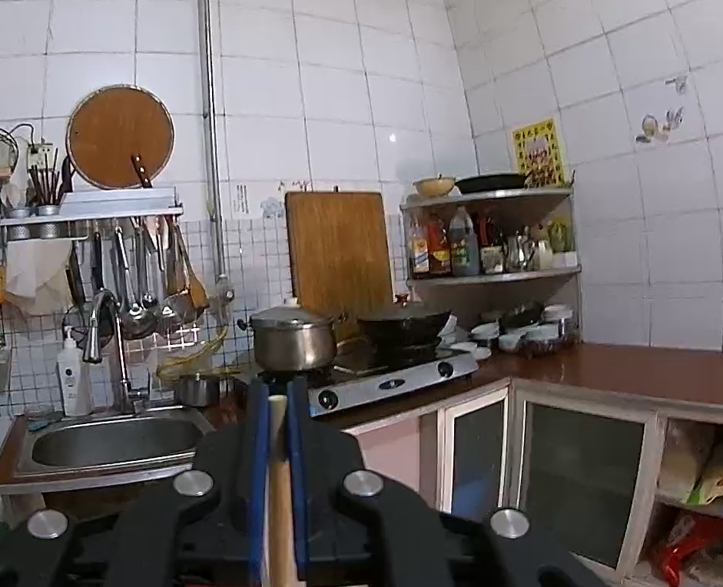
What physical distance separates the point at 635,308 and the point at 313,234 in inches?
51.32

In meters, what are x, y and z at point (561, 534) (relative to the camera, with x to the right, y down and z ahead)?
(0.707, 0.803, 1.353)

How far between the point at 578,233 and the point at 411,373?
3.336 feet

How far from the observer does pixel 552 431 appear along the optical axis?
1388 millimetres

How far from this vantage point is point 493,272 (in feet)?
6.045

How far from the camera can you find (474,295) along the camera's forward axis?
7.006ft

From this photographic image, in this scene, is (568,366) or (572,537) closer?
(572,537)

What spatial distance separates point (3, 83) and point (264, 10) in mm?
1066

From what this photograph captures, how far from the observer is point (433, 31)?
216.3cm

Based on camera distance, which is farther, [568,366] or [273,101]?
[273,101]

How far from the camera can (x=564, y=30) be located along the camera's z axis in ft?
5.550

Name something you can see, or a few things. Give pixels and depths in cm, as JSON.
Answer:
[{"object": "corner shelf", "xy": [491, 244], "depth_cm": 192.9}]

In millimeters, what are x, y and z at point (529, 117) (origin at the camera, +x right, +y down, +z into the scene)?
(793, -772, 1959)

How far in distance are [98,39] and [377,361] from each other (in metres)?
1.471

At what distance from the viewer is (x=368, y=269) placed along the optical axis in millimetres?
1867

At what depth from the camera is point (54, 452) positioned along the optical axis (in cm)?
93.9

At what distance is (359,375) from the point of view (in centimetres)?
135.4
